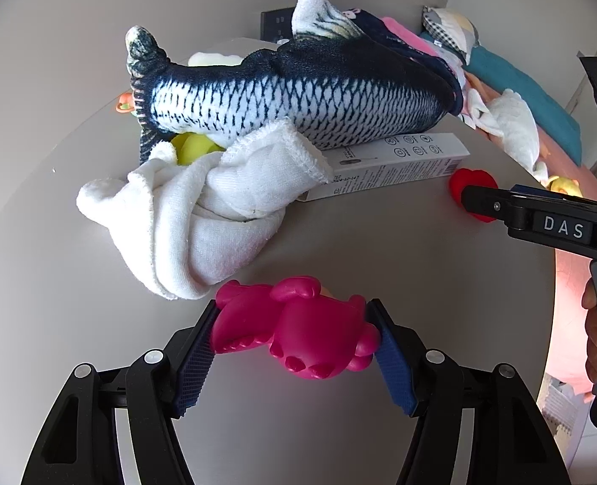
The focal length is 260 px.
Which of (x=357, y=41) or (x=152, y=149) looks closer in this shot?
(x=357, y=41)

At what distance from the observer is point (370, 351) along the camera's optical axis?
9.1cm

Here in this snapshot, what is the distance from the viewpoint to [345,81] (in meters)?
0.10

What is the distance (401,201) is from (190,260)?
0.455 feet

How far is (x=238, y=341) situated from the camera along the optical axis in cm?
9.0

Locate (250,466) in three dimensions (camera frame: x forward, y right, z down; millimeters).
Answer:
(89, -23, 107)

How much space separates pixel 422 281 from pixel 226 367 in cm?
11.8

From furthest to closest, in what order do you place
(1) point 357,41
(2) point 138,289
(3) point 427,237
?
(3) point 427,237
(2) point 138,289
(1) point 357,41

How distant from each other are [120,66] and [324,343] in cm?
33.8

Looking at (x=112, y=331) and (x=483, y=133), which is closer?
(x=112, y=331)

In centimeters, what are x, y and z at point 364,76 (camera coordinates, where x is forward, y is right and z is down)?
(10.3, 3.1, -7.8)

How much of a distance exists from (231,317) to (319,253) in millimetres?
68

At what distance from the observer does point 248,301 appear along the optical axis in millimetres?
95

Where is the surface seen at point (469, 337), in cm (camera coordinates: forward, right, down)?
(12.7, 10.4, 5.8)

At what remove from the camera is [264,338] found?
9.2cm

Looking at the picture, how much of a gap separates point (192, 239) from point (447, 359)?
104mm

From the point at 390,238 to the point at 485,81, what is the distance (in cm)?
172.8

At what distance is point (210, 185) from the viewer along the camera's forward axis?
0.10 metres

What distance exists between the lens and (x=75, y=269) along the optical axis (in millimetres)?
124

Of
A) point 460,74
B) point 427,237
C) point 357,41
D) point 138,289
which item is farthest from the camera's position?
point 460,74

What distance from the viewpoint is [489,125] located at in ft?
2.15

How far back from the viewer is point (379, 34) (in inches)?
14.74

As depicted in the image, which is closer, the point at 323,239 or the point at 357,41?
the point at 357,41
